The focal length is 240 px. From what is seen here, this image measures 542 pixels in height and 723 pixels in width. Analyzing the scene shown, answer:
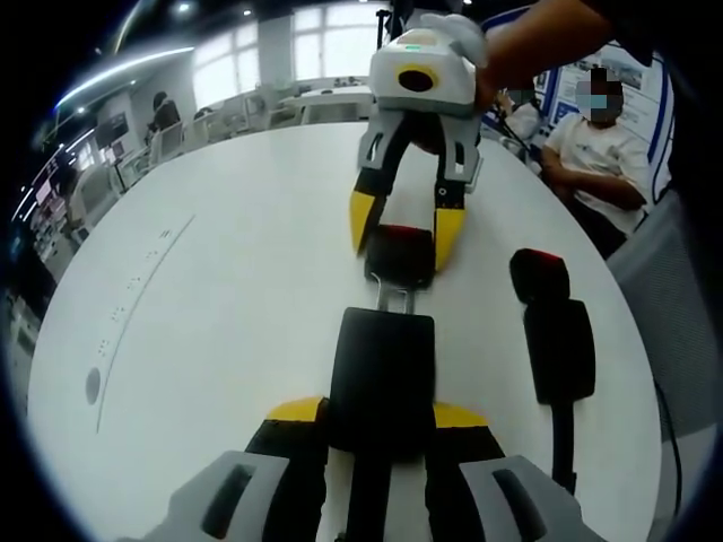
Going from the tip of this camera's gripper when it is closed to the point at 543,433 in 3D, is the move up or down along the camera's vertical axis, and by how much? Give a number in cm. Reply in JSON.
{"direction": "down", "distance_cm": 3.4}

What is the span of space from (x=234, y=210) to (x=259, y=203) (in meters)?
0.034

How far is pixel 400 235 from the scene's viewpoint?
6.80 inches

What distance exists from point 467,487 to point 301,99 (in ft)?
6.967

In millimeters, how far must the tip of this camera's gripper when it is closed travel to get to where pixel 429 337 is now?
44

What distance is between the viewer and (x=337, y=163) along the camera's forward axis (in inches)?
12.77

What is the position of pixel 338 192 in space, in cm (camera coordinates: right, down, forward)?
(-4.0, -11.8, 26.4)

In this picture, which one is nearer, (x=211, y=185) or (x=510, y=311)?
(x=510, y=311)

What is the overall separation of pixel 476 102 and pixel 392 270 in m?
0.161

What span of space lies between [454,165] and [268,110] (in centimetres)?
261.9

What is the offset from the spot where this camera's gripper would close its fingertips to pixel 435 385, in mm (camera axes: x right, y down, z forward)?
(35, -2, 17)

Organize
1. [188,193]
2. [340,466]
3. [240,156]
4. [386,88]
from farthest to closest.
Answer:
[240,156] > [188,193] > [386,88] > [340,466]

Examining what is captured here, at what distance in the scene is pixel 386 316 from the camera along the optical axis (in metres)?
0.121

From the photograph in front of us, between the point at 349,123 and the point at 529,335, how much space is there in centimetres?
62.2

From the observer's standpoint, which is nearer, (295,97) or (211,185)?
(211,185)

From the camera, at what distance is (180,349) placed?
137 mm

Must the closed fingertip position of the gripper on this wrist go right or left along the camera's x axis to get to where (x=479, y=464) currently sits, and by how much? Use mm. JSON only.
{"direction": "right", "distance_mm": 31}

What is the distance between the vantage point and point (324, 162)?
32.8 centimetres

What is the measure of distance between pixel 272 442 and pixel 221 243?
0.698ft

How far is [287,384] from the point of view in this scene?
0.131m

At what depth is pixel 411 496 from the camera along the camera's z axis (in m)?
0.091

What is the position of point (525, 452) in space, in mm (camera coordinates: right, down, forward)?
(95, 99, 100)

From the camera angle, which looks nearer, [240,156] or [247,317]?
[247,317]

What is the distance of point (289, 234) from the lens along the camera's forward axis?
0.707 feet

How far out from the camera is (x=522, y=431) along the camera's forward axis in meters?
0.109

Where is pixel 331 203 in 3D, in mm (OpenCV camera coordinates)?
(-44, -97, 248)

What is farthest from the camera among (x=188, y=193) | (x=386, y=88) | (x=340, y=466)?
(x=188, y=193)
